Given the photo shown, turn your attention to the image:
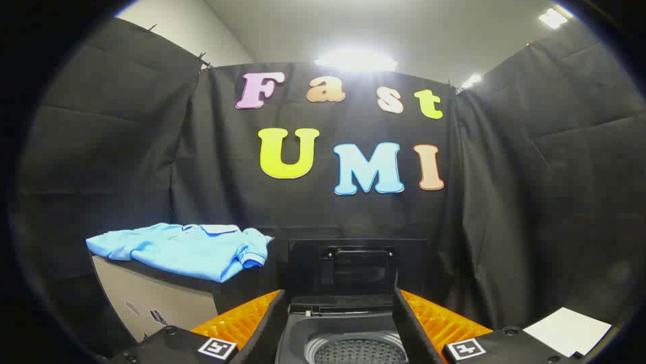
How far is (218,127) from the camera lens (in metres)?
1.105

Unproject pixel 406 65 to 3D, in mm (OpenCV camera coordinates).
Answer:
(979, -1725, 2303)

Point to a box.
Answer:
[154,302]

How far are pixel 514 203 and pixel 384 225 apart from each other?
672 mm

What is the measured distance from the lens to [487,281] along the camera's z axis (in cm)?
73.6

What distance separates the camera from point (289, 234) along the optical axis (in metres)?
1.046

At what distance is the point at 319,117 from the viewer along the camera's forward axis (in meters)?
1.202

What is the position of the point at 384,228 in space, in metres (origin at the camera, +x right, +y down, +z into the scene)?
(0.302, 0.263, 1.052)

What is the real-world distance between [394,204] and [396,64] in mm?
2294

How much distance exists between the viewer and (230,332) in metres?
0.078

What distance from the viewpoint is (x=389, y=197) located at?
108.8 centimetres

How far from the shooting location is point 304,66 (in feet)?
4.216

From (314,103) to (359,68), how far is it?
461mm

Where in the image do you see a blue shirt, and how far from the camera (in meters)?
(188,250), 0.316 meters

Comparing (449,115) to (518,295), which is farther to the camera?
(449,115)

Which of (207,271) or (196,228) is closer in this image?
(207,271)

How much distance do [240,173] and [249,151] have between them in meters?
0.141

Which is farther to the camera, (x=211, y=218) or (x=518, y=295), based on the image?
(x=211, y=218)

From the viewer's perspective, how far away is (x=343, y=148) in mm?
1138
